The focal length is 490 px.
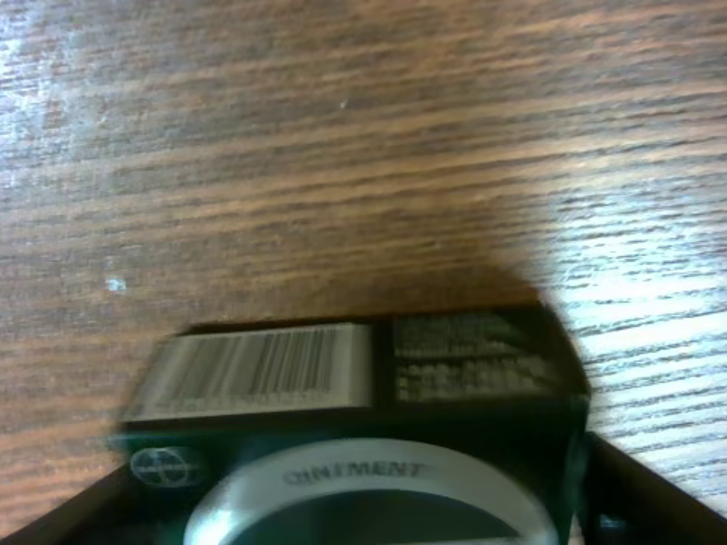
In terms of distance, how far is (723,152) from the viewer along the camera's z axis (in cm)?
7.0

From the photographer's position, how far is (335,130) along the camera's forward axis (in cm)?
6.9

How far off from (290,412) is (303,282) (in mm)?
23

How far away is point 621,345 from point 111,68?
9.2 cm

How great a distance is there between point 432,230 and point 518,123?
2.0 centimetres

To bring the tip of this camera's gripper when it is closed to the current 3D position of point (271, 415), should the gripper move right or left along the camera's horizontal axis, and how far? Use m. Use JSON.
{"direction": "left", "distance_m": 0.018}

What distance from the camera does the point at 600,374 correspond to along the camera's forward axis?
0.293ft

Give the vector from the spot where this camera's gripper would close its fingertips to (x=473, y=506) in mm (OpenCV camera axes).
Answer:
(9, -2, -28)

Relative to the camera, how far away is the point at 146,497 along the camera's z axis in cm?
7.0

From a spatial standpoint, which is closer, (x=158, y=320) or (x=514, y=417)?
(x=514, y=417)

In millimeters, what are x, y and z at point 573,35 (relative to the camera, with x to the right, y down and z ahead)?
(28, -31, 63)

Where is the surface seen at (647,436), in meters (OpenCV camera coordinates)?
(0.058, 0.034, 0.097)

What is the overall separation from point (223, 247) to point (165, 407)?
0.03 metres

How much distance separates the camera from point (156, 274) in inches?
3.16

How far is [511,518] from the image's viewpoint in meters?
0.07

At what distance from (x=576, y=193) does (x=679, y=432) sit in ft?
0.20

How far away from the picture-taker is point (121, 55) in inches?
2.57

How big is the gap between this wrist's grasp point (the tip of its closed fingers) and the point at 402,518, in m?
0.03

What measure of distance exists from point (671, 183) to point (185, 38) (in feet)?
0.24

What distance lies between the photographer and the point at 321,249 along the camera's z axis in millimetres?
78

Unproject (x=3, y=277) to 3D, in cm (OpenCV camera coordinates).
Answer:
(-5.7, 0.1, 8.1)

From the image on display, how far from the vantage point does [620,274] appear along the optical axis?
0.260 ft
